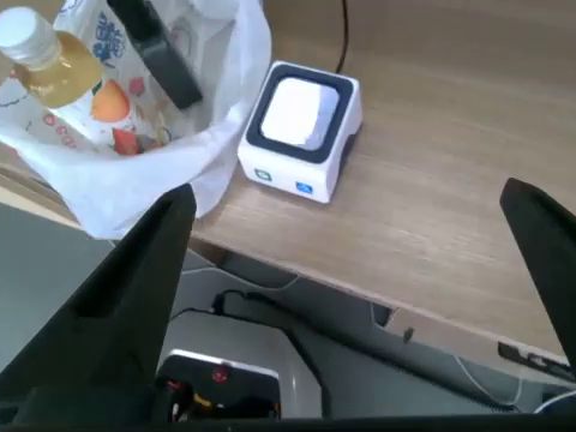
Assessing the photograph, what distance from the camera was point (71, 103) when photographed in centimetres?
34.8

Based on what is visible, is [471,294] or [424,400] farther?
[424,400]

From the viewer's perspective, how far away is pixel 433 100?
43.2 cm

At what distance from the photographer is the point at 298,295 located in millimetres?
1097

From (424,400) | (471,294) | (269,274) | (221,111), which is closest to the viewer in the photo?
(471,294)

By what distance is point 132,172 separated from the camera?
379 mm

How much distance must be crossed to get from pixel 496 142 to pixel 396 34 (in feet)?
0.603

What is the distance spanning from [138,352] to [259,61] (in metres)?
0.399

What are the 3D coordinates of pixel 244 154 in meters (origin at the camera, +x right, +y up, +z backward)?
(-0.041, 0.059, -0.381)

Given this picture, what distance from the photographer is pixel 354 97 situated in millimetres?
374

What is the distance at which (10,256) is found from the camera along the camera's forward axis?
1.320 m

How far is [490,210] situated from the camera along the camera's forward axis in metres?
0.379

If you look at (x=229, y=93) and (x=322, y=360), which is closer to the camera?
(x=229, y=93)

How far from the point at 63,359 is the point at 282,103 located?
34.4 cm

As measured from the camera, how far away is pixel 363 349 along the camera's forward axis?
3.339 feet

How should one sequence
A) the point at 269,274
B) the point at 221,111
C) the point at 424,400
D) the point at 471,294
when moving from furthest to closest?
the point at 269,274 → the point at 424,400 → the point at 221,111 → the point at 471,294

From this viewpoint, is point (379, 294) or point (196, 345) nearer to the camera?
point (379, 294)

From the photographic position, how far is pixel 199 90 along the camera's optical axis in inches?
18.42

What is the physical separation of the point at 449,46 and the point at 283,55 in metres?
0.200

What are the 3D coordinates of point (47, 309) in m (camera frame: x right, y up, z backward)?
(-0.719, -0.279, -1.226)

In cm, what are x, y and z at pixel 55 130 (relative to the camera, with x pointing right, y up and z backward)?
(-24.8, 9.2, -43.8)

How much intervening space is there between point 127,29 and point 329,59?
221 mm

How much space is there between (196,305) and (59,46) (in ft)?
2.993
